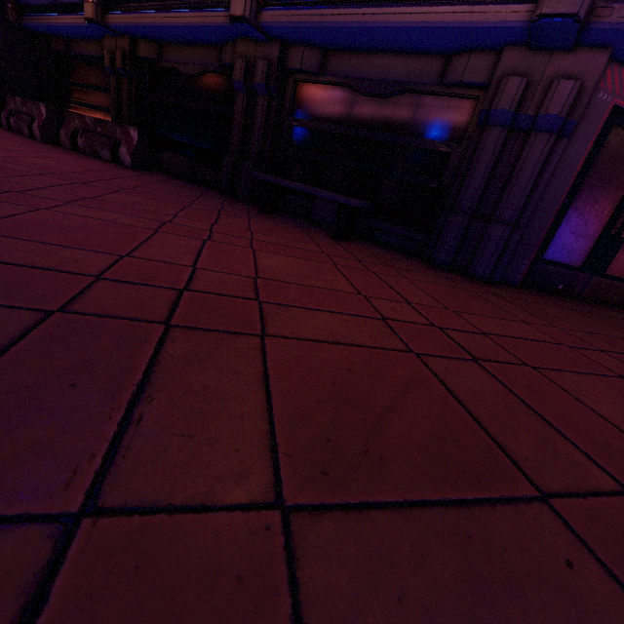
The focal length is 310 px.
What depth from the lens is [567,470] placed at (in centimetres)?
119

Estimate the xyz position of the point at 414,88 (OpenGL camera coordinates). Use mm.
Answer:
(1677, 3648, -5086)

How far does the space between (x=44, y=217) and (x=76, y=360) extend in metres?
2.05

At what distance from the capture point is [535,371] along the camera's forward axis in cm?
199

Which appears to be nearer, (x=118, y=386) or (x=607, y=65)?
(x=118, y=386)

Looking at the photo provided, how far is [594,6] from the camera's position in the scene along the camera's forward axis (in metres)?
3.32

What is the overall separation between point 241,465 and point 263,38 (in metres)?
7.43

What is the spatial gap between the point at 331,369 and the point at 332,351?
0.17 metres

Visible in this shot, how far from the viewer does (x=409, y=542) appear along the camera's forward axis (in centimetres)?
78

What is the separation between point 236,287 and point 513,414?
5.57 ft

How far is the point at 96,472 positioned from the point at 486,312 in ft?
10.6

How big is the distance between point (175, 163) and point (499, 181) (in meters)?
7.47

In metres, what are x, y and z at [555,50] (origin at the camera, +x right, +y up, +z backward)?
(3.00, 3.23, -3.85)

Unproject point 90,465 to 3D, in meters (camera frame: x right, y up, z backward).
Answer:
(-0.55, -0.38, -0.77)

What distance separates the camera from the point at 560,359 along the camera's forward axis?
2328 millimetres

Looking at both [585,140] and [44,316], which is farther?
[585,140]

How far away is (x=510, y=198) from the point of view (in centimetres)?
443

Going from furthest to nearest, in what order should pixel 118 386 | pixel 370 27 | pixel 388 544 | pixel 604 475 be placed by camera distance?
1. pixel 370 27
2. pixel 604 475
3. pixel 118 386
4. pixel 388 544

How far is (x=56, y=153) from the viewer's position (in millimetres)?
6418

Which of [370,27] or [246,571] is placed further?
[370,27]

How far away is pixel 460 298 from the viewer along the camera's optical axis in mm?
3330

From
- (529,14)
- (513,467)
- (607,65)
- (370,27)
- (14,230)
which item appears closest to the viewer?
(513,467)

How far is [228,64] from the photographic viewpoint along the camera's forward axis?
6.74 meters
